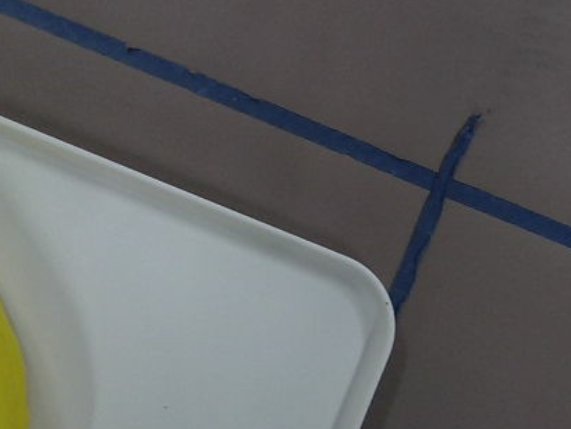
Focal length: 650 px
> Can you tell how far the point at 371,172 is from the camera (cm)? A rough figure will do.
The camera is 32cm from the point at 371,172.
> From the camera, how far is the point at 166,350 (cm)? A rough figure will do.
Estimated at 30cm.
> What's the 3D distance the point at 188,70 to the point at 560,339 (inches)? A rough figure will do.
Approximately 9in.
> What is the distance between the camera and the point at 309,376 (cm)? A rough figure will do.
30cm or so.
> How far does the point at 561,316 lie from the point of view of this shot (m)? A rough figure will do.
About 0.30m.
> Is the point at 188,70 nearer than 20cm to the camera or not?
no
